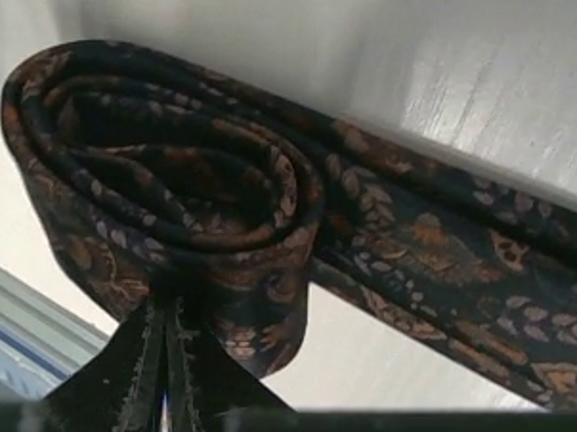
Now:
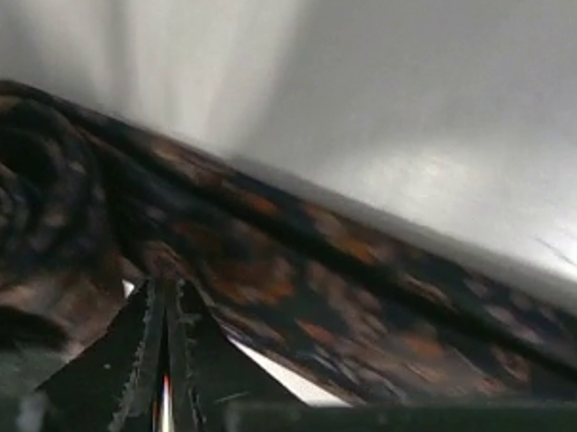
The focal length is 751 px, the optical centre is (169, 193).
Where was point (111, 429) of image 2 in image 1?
on the gripper
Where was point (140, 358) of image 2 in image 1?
on the gripper
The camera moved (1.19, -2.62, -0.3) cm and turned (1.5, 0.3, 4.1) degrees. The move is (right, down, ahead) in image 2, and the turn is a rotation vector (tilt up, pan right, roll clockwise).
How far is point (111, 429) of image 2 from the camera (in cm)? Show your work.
Same point in image 1: it moves with the camera, so can't triangulate
Depth: about 8.0 cm
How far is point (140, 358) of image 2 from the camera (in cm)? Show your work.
Same point in image 1: it moves with the camera, so can't triangulate
Depth: about 10.7 cm
